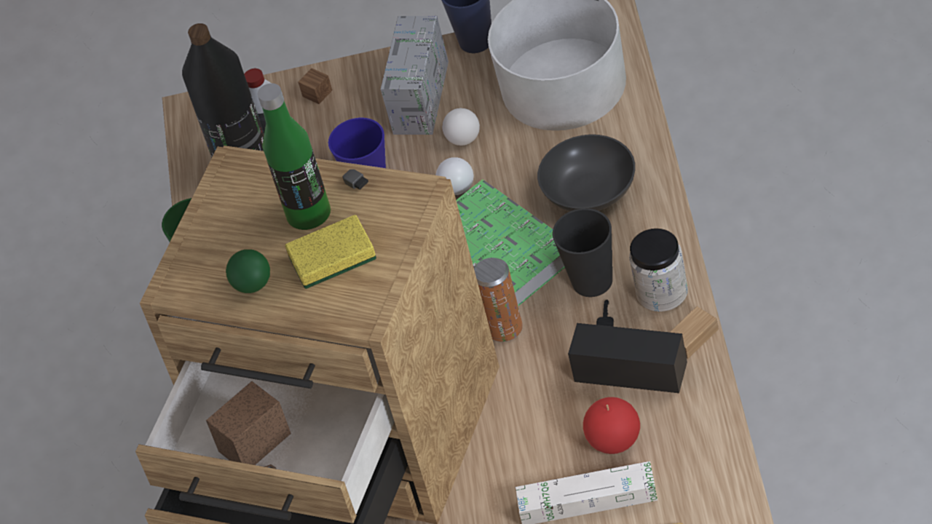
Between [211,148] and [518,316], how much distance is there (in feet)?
1.88

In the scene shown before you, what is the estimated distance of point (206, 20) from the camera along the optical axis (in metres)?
5.44

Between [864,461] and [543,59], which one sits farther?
[864,461]

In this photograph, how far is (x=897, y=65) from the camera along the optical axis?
504.6cm

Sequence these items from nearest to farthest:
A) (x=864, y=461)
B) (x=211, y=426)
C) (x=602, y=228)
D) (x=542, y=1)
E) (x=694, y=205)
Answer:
(x=211, y=426)
(x=602, y=228)
(x=542, y=1)
(x=864, y=461)
(x=694, y=205)

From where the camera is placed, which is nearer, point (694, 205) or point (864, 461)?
point (864, 461)

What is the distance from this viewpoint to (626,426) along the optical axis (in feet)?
11.98

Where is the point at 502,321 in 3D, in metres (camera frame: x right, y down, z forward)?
(0.052, 0.084, 3.818)

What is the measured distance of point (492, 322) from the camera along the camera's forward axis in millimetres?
3823

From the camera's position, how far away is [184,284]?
11.441 ft

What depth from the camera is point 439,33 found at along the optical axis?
417.6 cm

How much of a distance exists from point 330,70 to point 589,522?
99.0 centimetres

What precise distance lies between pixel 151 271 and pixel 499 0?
0.90 meters

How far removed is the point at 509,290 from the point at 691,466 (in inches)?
14.29

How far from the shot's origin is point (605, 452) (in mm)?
3674

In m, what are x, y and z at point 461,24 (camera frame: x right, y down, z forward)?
(-0.006, -0.369, 4.183)

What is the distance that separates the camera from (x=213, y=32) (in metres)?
5.42

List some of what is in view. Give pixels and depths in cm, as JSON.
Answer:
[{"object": "jar", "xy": [658, 270], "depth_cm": 377.6}, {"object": "box", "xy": [586, 493], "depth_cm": 362.3}]
